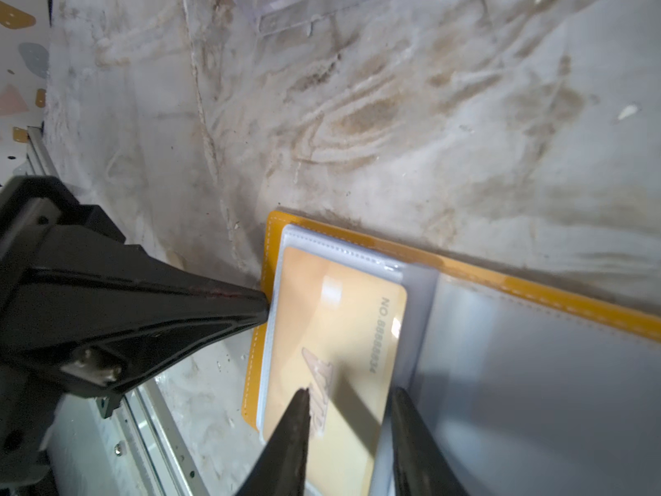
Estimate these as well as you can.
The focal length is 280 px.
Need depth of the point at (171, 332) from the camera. 0.137 meters
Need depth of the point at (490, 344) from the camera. 0.080 meters
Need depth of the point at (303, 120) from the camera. 0.121 meters
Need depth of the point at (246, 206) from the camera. 0.148 meters
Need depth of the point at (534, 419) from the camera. 0.074 meters
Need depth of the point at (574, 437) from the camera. 0.068 meters
